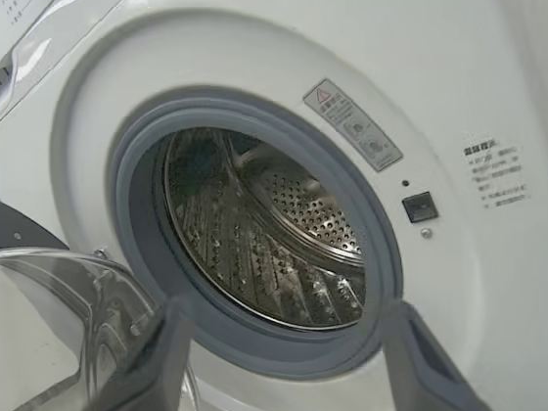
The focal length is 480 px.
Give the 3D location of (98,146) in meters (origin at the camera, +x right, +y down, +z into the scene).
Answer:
(-0.171, -0.057, 0.474)

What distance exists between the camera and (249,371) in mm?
546

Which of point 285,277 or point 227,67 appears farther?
point 285,277

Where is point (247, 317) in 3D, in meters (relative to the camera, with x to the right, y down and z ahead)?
(-0.033, 0.135, 0.579)

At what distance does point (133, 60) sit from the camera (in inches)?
15.78

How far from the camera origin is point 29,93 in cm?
46.9

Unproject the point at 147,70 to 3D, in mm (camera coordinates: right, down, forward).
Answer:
(-103, -109, 401)

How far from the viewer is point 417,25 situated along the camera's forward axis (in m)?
0.281

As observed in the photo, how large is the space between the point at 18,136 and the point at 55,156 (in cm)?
4.7

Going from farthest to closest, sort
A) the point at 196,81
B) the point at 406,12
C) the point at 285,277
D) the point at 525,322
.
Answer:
the point at 285,277 → the point at 196,81 → the point at 525,322 → the point at 406,12

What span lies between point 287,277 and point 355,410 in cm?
19.3

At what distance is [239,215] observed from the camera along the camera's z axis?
2.155 feet

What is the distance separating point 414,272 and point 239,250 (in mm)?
298

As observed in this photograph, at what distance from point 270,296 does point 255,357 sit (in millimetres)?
99

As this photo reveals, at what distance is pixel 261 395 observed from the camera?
56.1 centimetres

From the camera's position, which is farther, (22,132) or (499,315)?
(22,132)

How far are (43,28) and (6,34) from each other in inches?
2.17

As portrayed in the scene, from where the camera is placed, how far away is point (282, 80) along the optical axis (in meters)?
0.351

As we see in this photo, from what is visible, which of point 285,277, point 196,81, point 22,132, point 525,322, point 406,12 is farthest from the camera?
point 285,277

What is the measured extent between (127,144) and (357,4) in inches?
9.80

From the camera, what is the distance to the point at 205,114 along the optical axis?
39.2 cm

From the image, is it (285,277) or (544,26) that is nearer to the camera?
(544,26)

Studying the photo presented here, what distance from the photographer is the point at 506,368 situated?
36.1cm
